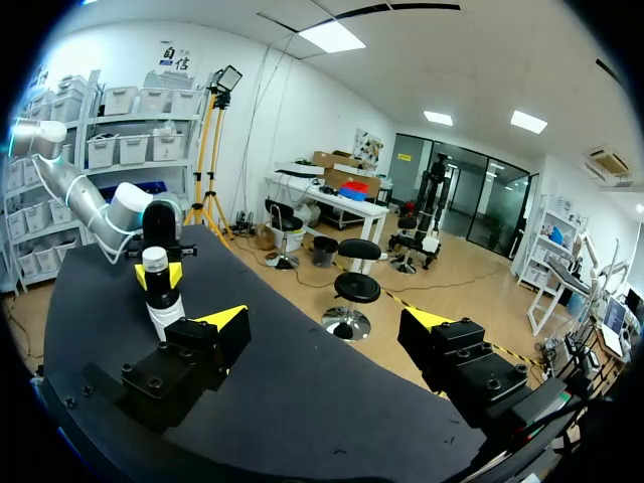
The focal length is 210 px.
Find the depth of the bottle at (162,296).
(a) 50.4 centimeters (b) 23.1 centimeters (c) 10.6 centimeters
b
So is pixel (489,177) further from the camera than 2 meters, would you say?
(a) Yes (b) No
a
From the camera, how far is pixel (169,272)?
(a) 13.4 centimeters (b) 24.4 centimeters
b
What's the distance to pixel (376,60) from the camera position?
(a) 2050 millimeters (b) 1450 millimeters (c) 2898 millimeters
a
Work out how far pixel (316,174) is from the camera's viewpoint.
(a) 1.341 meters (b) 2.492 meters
b
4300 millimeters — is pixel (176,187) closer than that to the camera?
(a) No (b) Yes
b
